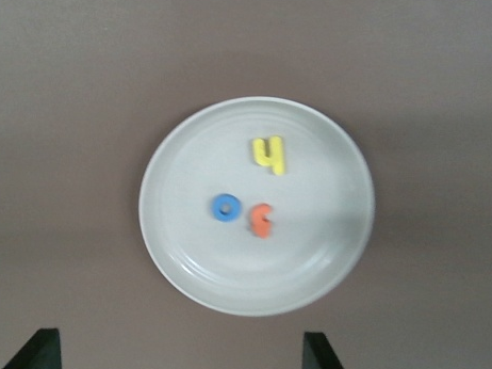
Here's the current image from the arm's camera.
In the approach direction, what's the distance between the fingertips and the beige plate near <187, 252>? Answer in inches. Something like 8 in.
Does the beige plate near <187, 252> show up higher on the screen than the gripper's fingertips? Yes.
